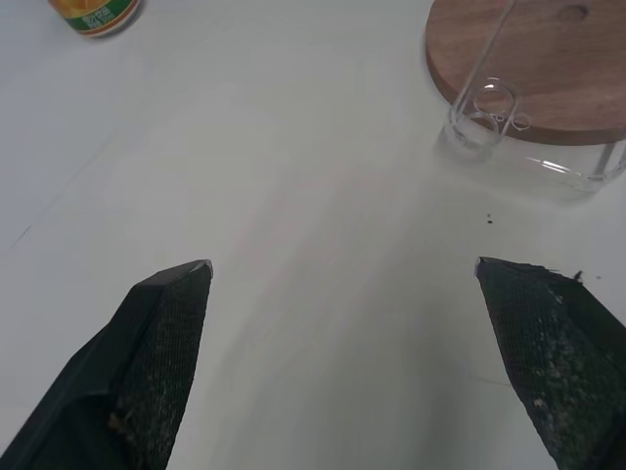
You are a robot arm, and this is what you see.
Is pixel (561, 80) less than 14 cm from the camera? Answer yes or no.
no
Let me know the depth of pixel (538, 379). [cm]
around 7.4 cm
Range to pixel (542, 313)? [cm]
around 7.3 cm
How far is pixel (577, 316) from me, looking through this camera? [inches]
around 2.6 in
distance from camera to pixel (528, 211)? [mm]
around 172 mm
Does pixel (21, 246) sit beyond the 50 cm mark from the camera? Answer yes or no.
no
